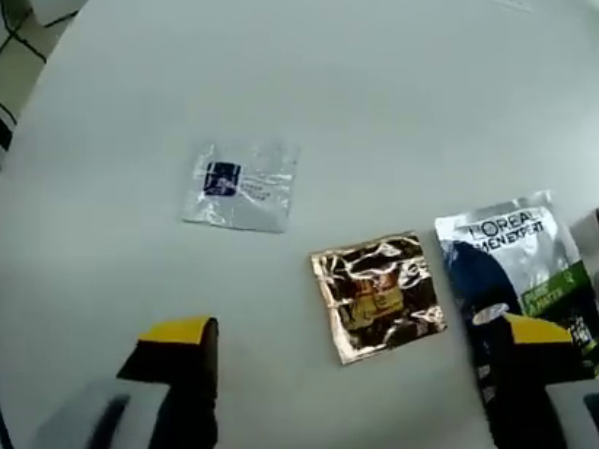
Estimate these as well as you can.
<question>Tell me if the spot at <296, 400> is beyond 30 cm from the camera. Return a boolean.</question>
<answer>False</answer>
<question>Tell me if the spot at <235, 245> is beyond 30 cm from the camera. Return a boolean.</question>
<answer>False</answer>
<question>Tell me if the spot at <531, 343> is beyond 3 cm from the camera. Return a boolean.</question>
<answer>True</answer>
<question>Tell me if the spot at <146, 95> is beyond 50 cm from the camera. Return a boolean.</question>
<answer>False</answer>
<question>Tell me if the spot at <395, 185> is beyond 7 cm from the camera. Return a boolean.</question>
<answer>True</answer>
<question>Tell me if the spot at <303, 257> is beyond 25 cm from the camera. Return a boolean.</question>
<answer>False</answer>
